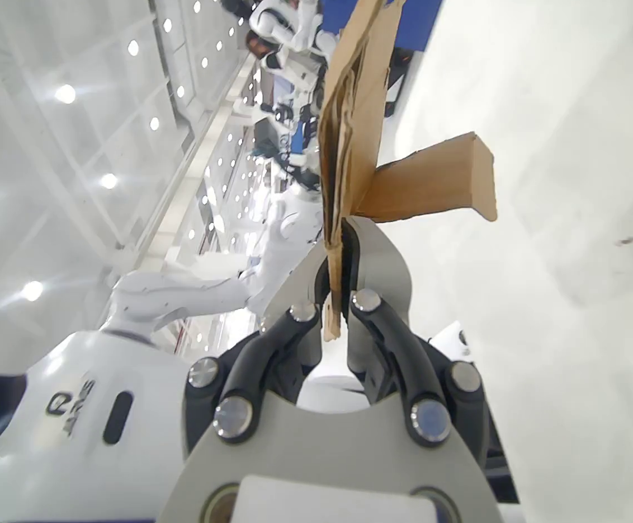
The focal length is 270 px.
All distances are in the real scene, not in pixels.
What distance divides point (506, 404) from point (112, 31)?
19.352ft

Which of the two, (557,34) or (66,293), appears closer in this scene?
(557,34)

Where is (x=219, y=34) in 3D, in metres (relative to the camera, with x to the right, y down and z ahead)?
(-2.226, -5.218, 5.612)

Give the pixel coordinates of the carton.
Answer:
[353, 122]

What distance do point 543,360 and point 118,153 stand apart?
18.892 feet

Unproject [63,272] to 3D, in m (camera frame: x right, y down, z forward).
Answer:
(-3.587, 0.166, 3.774)

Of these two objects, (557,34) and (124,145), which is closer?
(557,34)

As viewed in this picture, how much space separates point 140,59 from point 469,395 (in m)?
6.20

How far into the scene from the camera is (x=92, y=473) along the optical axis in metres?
0.34

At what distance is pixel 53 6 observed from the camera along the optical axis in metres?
2.78

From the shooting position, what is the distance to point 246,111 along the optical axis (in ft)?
20.23

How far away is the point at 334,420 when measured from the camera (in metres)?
0.06

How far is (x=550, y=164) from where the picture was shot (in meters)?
0.23

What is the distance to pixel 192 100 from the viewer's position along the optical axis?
5.68m

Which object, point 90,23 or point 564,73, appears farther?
point 90,23

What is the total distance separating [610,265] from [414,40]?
4.426ft

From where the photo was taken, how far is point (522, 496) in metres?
0.25

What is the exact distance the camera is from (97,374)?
0.40 meters
